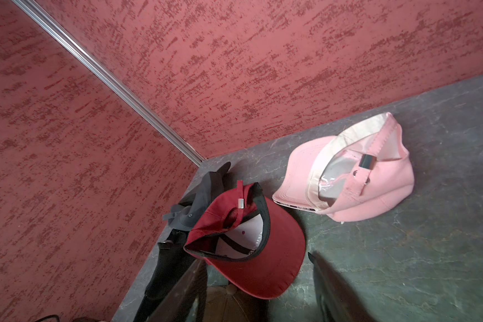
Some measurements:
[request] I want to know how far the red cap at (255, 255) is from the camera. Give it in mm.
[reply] 363 mm
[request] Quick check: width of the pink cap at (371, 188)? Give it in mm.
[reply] 229 mm
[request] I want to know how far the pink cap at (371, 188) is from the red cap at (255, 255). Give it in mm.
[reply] 234 mm
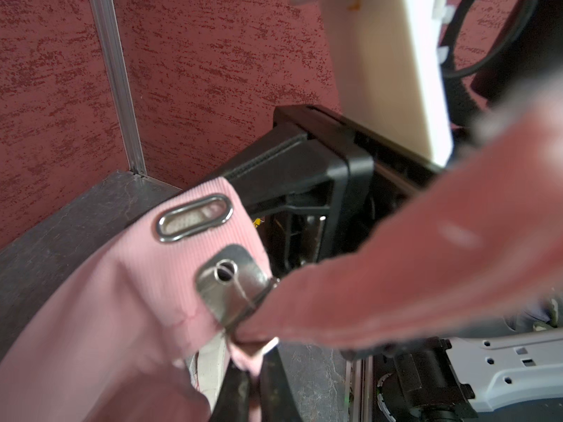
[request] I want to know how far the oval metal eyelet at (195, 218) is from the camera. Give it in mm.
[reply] 85 mm
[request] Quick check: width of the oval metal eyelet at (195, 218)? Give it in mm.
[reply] 11 mm
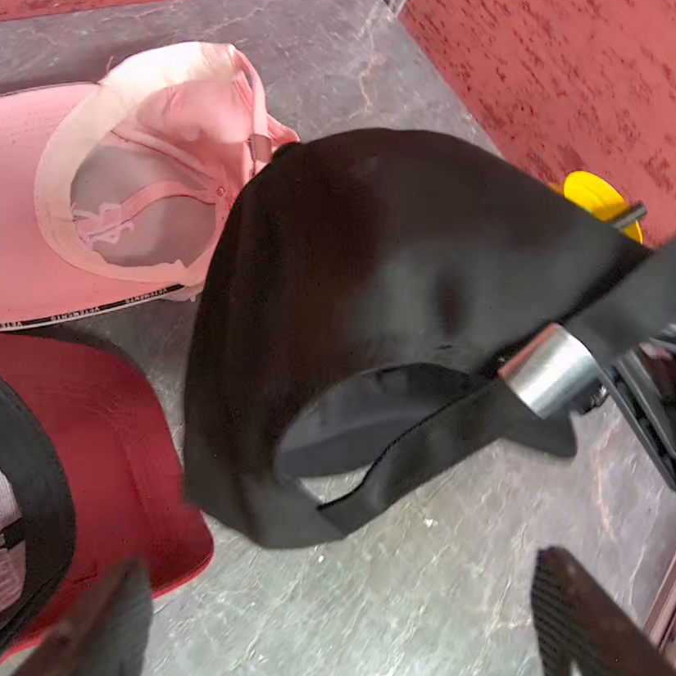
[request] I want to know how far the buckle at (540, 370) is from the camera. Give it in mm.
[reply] 146 mm
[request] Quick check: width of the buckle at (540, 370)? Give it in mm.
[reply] 21 mm
